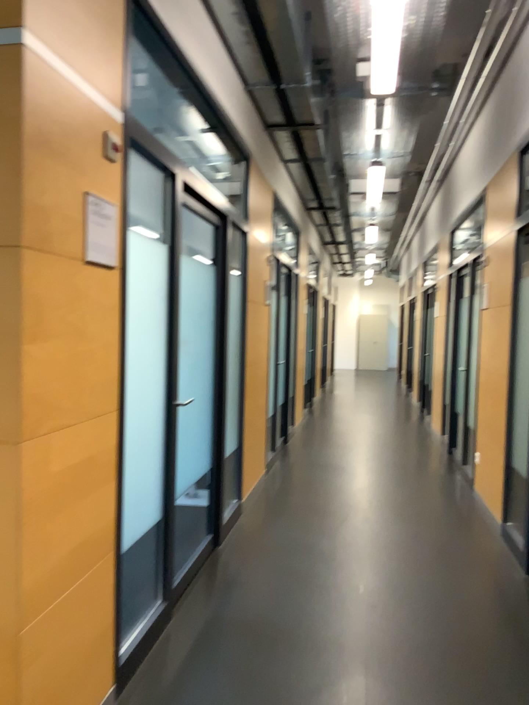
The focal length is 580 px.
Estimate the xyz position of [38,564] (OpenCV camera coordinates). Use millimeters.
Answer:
(-625, 589, 1608)

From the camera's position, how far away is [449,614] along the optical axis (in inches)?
112

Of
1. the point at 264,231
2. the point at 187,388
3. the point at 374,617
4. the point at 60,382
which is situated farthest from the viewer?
the point at 264,231

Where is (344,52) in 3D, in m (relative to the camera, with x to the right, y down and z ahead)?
(0.52, -1.97, 3.85)

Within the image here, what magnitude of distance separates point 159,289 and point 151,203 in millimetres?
356

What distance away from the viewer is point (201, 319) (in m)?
3.36

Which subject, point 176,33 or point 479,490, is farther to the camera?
point 479,490

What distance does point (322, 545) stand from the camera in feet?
12.2

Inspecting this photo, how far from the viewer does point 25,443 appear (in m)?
1.54

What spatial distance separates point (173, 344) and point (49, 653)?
137cm

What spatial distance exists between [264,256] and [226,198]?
957mm

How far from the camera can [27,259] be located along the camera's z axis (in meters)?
1.52

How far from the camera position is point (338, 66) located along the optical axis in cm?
397

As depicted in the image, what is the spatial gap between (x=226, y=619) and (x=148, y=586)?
0.53 metres

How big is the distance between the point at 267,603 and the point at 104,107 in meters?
2.37

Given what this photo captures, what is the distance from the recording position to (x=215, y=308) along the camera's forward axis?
3.54 meters

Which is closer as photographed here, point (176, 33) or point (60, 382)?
point (60, 382)

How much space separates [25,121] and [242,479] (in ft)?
11.2

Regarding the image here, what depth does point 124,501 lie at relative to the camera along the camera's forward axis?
89.9 inches

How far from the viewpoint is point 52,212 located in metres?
1.62

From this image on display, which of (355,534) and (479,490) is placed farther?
(479,490)

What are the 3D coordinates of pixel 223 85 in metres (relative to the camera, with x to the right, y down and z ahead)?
(-0.26, -1.60, 3.54)

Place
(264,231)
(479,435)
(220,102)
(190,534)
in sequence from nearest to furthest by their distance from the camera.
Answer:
(220,102)
(190,534)
(479,435)
(264,231)
